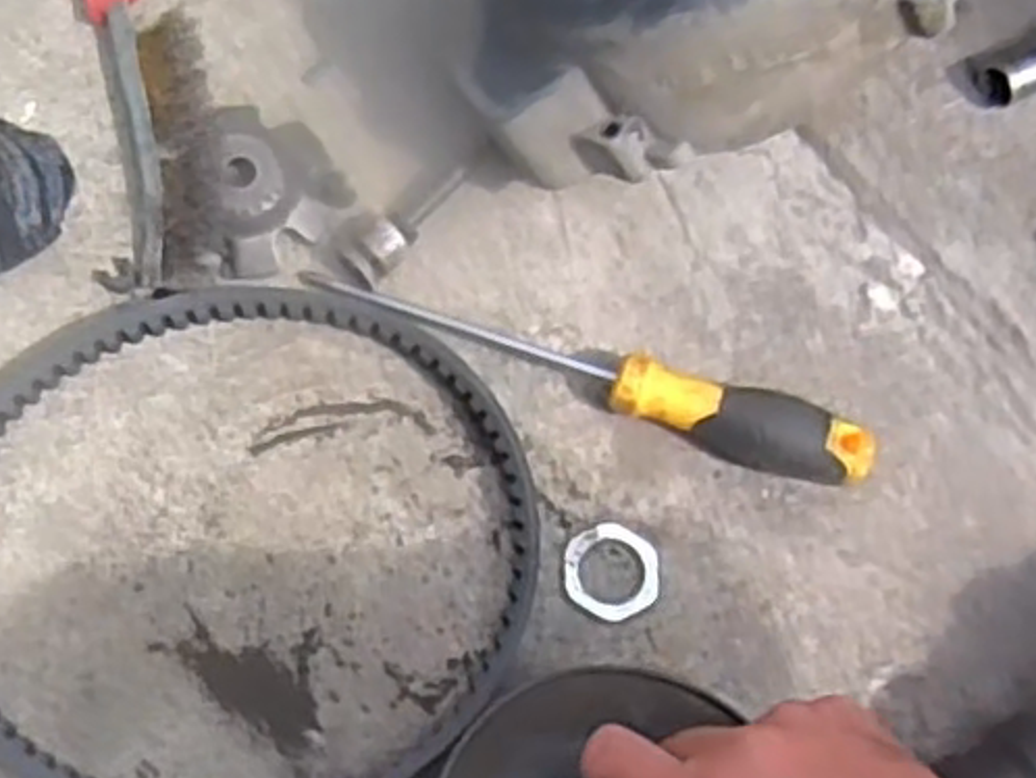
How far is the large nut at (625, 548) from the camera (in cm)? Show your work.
Edges: (610, 521), (610, 625)
Actual size parallel to the image plane ≈ 4.4 cm
Size in pixels = 625 − 521 = 104 px
Focal length ≈ 1270 px
Depth = focal length × actual size ÷ size in pixels = 1270 × 4.4 ÷ 104 = 53.7 cm
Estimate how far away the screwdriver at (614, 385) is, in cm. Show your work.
Edges: (306, 281), (867, 430)
Actual size parallel to the image plane ≈ 24.8 cm
Size in pixels = √((867 − 306)² + (430 − 281)²) = 580 px
Depth = focal length × actual size ÷ size in pixels = 1270 × 24.8 ÷ 580 = 54.3 cm
